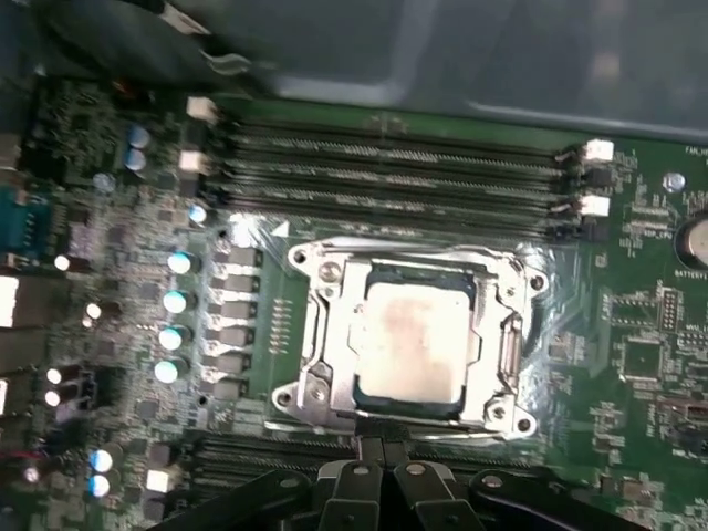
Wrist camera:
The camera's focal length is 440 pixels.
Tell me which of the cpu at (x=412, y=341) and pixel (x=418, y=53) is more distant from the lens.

The cpu at (x=412, y=341)

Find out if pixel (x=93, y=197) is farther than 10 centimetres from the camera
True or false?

True

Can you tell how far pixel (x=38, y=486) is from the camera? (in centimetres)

Approx. 17.2 centimetres

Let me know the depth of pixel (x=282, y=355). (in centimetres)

Approx. 17.5 centimetres

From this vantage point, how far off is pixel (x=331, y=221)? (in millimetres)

Approx. 177 millimetres

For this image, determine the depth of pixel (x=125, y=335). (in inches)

Approx. 6.9 inches

